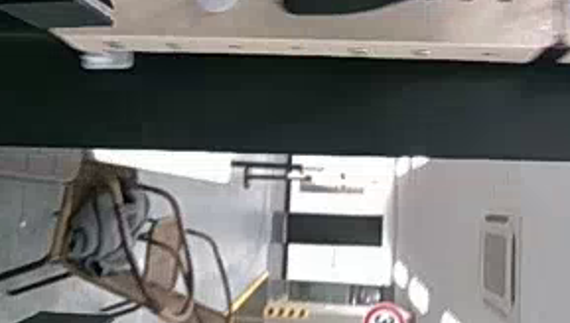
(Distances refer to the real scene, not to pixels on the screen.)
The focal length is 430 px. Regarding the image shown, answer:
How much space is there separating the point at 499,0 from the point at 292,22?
16.0cm

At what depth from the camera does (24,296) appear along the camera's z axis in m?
1.868

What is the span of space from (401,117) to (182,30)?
0.638 feet

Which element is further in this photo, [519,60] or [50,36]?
[50,36]

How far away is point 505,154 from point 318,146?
0.159m

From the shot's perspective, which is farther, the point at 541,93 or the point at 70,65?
the point at 70,65

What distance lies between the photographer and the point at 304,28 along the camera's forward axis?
336mm

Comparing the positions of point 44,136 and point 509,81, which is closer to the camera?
point 509,81

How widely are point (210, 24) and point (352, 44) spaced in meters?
0.113

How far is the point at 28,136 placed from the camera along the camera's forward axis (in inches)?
16.73

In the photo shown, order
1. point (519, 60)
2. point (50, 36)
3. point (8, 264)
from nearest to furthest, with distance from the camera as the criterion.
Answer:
point (519, 60) < point (50, 36) < point (8, 264)

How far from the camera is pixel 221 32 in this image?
1.125ft

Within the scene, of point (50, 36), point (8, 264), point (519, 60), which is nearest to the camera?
point (519, 60)

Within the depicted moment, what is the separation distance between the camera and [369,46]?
1.104 feet

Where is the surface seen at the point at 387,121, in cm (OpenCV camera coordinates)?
(9.0, -3.5, 36.8)

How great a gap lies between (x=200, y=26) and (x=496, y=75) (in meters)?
0.251

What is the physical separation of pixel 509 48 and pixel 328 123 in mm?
156

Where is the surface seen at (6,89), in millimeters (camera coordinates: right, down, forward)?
(-269, -70, 433)

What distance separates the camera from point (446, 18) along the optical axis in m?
0.321

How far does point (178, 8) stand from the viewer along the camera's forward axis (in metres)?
0.351

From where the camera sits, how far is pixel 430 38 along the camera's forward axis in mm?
321

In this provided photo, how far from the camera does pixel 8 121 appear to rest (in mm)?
428

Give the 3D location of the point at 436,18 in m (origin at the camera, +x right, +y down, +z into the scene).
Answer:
(0.117, -0.110, 0.322)
